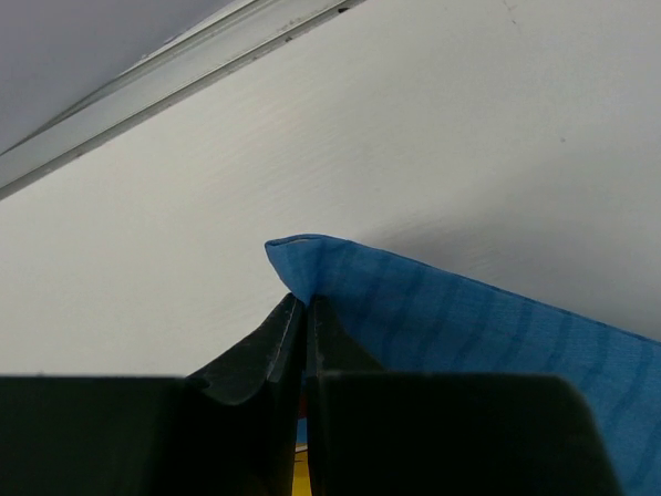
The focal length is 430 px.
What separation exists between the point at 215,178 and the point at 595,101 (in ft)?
0.655

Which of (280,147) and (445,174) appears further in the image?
(280,147)

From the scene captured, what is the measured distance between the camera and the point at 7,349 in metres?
0.269

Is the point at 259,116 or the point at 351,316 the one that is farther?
the point at 259,116

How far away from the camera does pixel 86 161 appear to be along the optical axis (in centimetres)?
26.9

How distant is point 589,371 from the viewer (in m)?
0.162

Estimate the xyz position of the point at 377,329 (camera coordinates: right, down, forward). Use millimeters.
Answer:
(16, 27, 145)

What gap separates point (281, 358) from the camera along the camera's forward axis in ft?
0.297

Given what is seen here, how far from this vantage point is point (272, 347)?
0.315 feet

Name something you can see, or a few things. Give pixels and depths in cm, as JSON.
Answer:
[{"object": "metal rail", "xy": [173, 65], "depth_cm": 26.3}]

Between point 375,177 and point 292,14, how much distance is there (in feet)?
0.357

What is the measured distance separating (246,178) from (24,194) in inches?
6.13

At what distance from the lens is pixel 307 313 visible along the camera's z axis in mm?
128

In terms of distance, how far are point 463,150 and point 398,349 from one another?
0.118m

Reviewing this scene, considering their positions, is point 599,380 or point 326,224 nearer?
point 599,380

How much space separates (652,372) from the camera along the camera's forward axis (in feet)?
0.539

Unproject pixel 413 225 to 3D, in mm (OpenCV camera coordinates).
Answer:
(42, -12, 222)

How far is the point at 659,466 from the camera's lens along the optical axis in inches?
6.93
